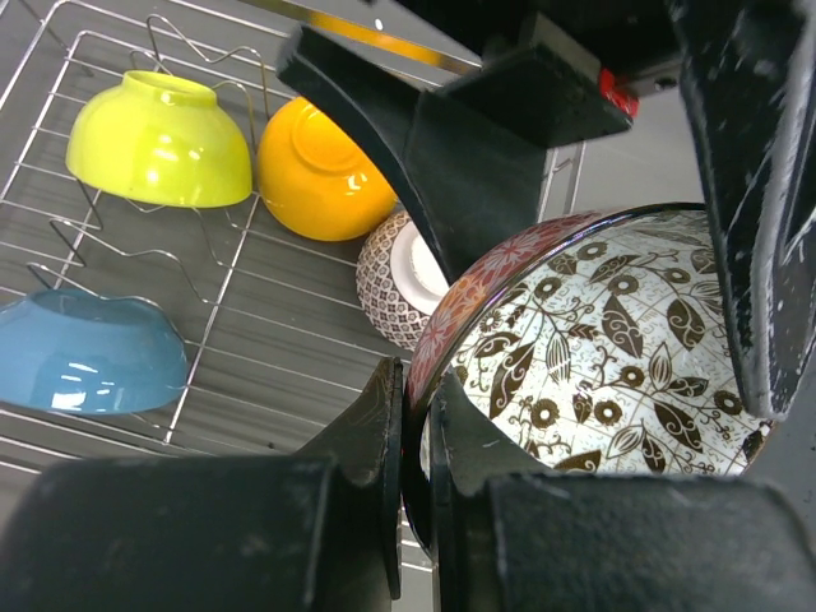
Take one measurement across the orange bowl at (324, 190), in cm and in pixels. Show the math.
Actual size ≈ 10.2 cm
Opposite edges: (265, 130), (368, 232)
Apparent size = √((368 − 265)² + (232 − 130)²) = 145 px
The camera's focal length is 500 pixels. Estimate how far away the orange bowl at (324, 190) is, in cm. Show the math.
Distance from the camera = focal length × actual size / apparent size = 500 × 10.2 / 145 = 35.2 cm
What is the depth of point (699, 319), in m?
0.160
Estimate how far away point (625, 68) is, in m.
0.145
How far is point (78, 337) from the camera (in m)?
0.266
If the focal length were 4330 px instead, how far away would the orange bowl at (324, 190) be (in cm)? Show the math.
Distance from the camera = focal length × actual size / apparent size = 4330 × 10.2 / 145 = 304.6 cm
